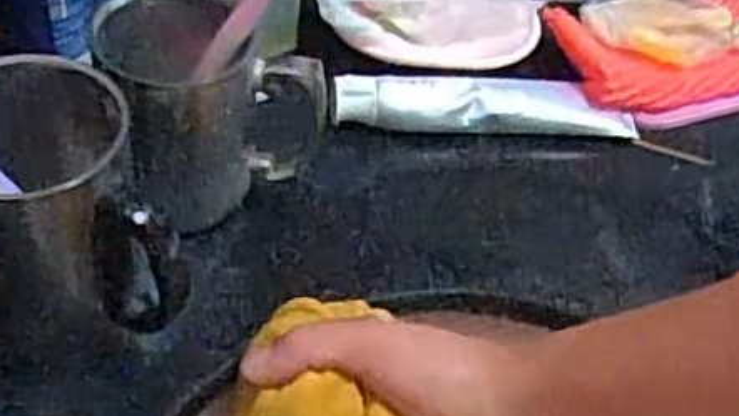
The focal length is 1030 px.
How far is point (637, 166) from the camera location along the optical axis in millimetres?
603

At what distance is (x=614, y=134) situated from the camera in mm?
609

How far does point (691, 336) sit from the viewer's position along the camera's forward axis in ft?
1.303

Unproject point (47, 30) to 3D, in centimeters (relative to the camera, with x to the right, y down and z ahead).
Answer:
(-17.0, -9.4, 53.8)

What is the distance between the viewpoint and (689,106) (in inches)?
25.26

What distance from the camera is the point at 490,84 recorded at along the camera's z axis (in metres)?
0.602

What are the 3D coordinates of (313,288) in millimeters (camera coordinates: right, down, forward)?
(-29, 41, 527)

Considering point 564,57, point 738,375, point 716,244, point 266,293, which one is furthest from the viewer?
point 564,57

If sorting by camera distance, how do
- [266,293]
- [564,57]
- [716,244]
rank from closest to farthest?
[266,293] → [716,244] → [564,57]

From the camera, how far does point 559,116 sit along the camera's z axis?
60.6cm

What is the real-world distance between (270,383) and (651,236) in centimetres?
25.5

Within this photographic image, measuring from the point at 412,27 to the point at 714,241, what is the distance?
0.714ft

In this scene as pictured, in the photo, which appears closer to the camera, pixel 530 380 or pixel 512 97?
pixel 530 380

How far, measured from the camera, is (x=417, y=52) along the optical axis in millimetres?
624

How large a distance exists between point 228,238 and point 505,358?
0.554 ft

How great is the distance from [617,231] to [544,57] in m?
0.123

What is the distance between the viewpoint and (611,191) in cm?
59.2

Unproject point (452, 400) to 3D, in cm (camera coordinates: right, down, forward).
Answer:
(3.3, 7.6, 41.1)

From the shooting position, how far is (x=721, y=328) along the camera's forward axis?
1.292ft

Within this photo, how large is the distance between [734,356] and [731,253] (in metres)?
0.191

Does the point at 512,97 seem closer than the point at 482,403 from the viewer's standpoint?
No

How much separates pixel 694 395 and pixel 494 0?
32.5 centimetres

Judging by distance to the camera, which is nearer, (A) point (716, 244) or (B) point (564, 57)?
(A) point (716, 244)
